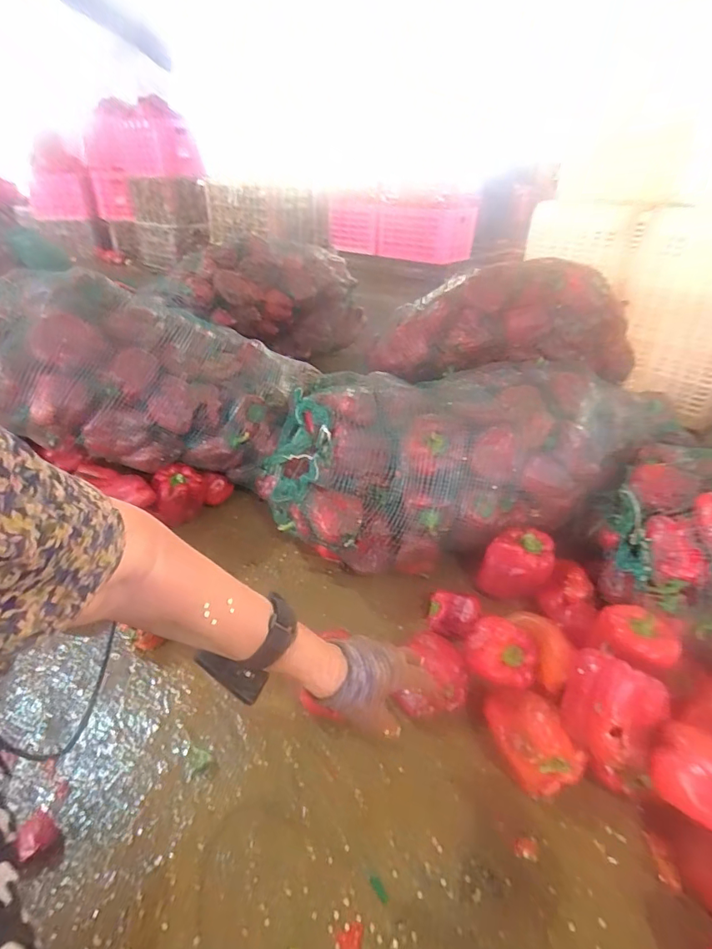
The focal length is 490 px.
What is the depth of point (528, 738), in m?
0.55
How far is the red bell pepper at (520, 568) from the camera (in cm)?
80.5
